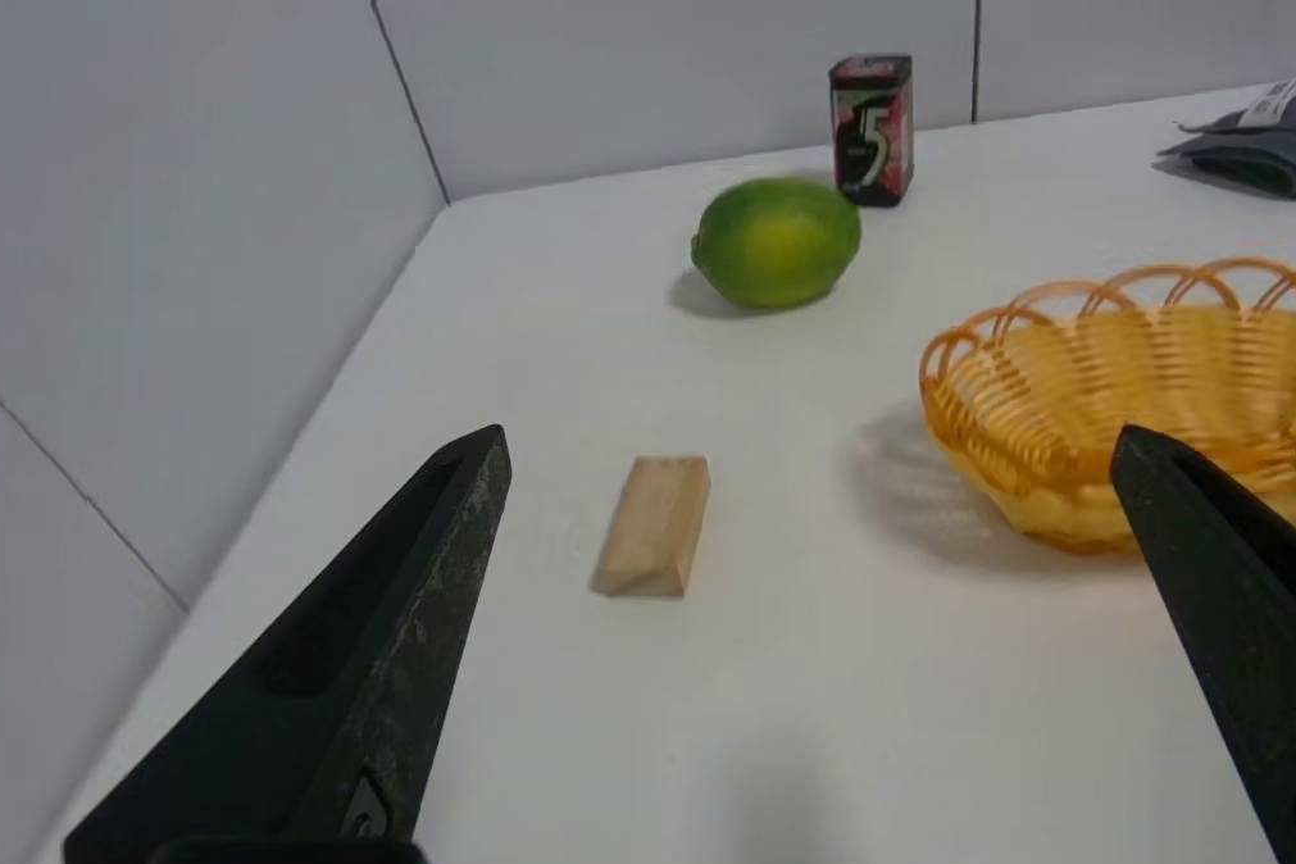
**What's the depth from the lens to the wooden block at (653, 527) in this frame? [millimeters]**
Roughly 307 mm.

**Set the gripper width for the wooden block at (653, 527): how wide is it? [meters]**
Roughly 0.034 m.

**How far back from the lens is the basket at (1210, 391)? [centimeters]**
Roughly 31.6 cm.

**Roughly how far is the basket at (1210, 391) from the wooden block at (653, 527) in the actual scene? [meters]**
Roughly 0.219 m.

